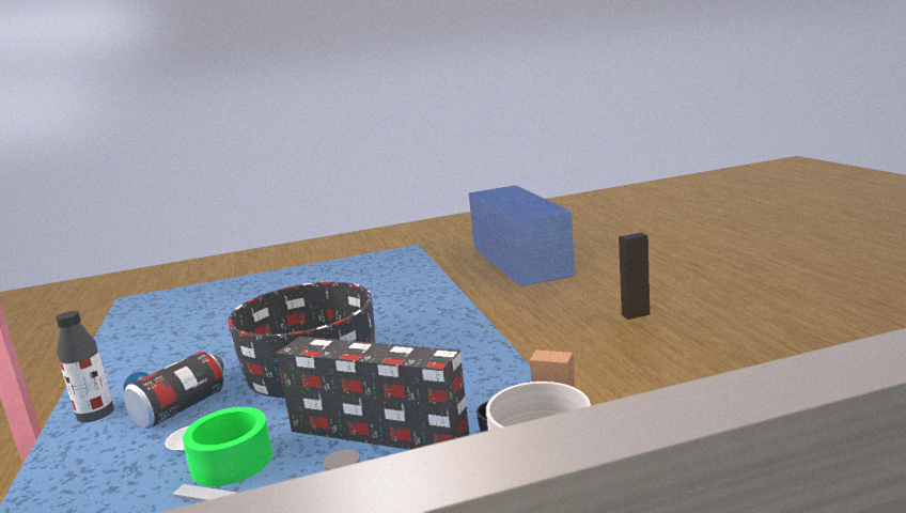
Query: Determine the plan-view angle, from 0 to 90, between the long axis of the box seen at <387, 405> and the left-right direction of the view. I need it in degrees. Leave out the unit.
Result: 23
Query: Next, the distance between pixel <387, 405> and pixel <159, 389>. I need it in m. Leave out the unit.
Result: 0.340
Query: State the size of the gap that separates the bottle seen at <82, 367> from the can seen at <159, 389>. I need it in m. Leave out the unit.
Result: 0.054
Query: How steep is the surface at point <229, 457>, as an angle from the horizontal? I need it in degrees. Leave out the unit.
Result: 90
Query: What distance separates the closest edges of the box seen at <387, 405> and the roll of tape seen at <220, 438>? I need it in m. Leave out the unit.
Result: 0.035
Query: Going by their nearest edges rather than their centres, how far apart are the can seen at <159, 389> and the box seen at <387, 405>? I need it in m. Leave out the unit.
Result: 0.161
